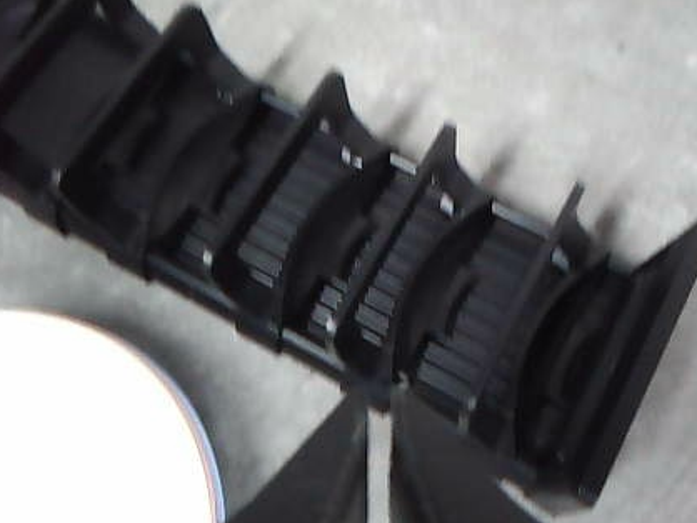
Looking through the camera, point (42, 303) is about 38.0 cm away.
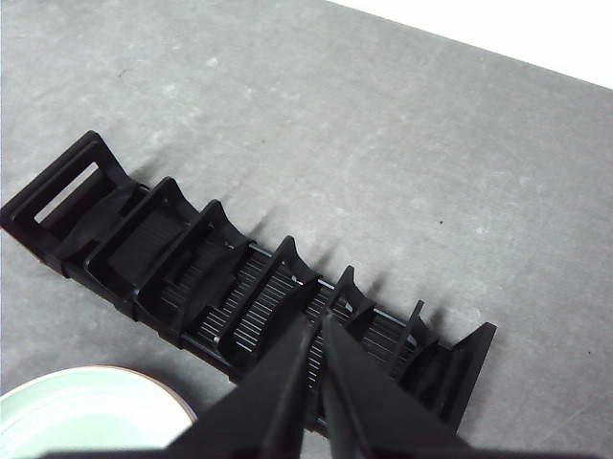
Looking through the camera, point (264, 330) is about 35.9 cm away.
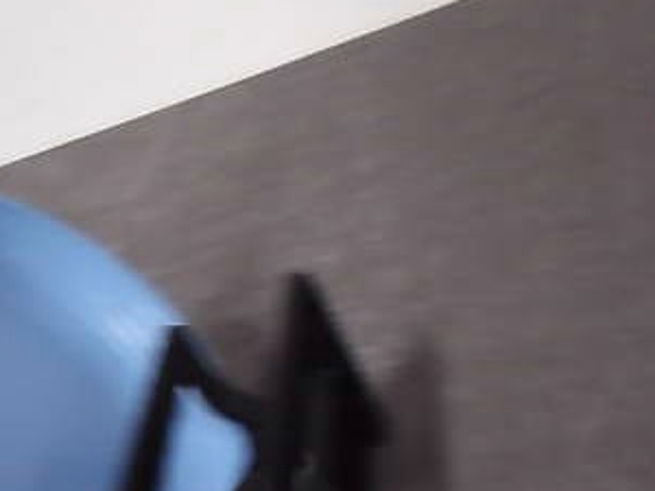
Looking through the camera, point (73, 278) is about 39.4 cm away.
